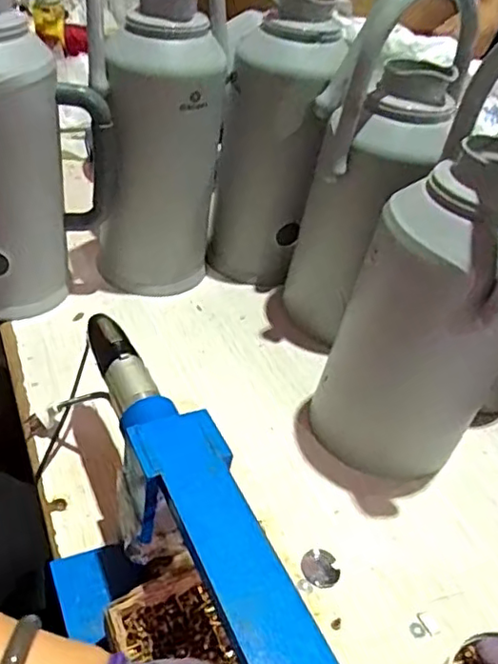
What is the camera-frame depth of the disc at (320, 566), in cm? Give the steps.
Edge pixels: (300, 569), (340, 569)
True size parallel to the image plane ≈ 3.8 cm
Size in the image = 340 − 300 = 40 px
Focal length ≈ 590 px
Distance = focal length × true size / size in the image = 590 × 3.8 / 40 = 56.0 cm
